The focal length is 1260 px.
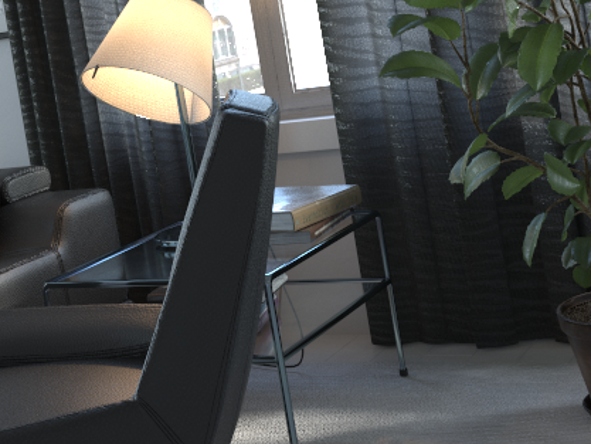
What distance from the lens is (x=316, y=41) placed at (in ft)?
11.3

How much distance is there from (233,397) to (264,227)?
26 cm

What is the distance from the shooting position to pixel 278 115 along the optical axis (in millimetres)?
2013

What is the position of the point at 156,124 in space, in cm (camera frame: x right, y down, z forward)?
(-39, -27, 349)

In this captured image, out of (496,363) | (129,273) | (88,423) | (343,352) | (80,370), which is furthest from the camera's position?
(343,352)

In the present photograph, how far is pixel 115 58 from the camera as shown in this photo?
2.81 meters

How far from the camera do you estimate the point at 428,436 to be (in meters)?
2.73

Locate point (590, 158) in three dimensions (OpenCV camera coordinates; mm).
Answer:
(684, -152, 2976)

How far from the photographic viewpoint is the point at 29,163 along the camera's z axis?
3.93 meters

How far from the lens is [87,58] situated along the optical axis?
3626 millimetres

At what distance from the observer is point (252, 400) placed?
10.2 ft

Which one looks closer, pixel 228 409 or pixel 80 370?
pixel 228 409

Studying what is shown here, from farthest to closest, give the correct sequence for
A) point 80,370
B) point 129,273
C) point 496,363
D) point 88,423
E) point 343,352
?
point 343,352 > point 496,363 > point 129,273 > point 80,370 > point 88,423

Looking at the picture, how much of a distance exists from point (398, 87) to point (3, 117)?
1402 millimetres

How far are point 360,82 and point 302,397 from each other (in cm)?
80

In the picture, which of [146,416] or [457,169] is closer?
[146,416]

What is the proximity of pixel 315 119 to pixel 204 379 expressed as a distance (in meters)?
1.61

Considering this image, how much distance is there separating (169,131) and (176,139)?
0.11 ft

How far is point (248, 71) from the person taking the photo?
356 cm

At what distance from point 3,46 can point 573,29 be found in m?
2.02

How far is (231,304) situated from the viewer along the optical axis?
1.90m

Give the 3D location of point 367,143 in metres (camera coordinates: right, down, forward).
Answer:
(0.19, -0.20, 3.26)
